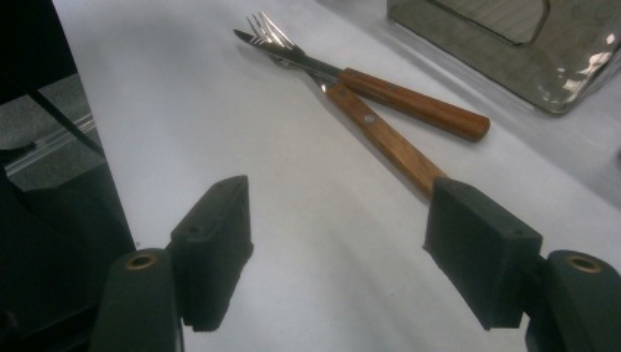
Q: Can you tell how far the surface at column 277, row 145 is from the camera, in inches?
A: 8.2 inches or so.
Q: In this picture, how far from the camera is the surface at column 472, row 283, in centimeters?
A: 7.9 centimeters from the camera.
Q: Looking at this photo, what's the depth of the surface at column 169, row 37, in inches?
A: Roughly 11.3 inches from the viewpoint.
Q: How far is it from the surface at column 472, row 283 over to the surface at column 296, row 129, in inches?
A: Around 6.0 inches, point to point.
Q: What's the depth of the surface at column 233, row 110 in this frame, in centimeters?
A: It's roughly 22.9 centimeters from the lens.
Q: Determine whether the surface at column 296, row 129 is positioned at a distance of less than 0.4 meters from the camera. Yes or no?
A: yes
